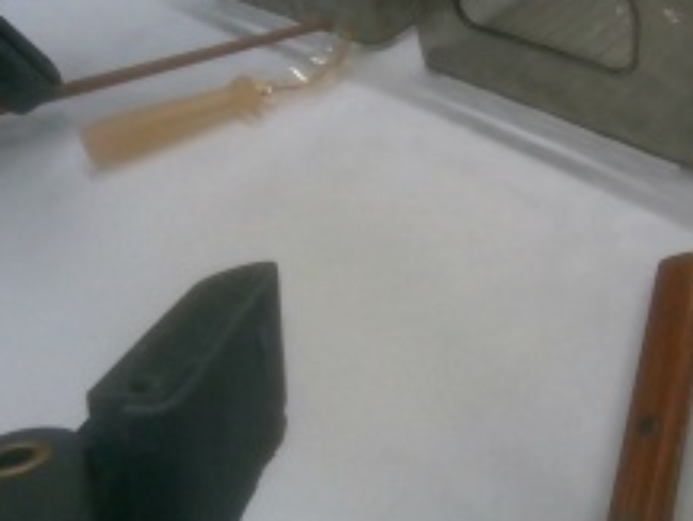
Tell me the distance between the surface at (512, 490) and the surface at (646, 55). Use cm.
14.4 centimeters

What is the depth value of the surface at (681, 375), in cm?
16.7 centimeters

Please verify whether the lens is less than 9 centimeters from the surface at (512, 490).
no

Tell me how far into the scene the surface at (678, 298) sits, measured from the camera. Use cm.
18.2 centimeters

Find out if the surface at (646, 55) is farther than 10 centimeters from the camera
yes

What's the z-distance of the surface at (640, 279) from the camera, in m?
0.206 meters

